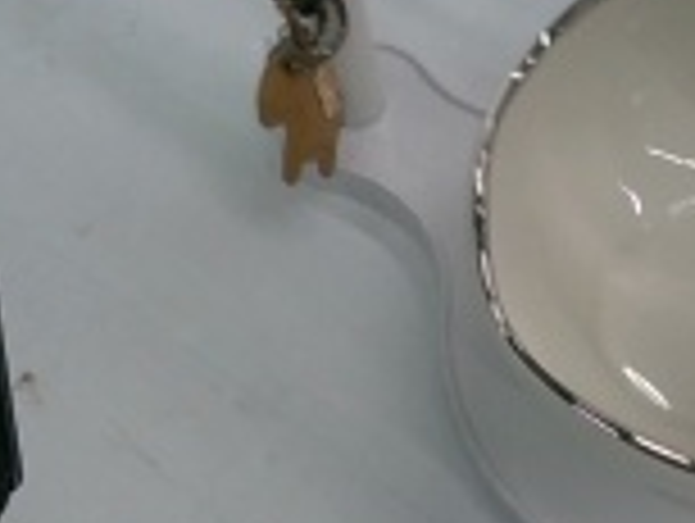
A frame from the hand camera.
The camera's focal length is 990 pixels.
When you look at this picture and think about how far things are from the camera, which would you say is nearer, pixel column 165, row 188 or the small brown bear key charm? The nearer one is the small brown bear key charm.
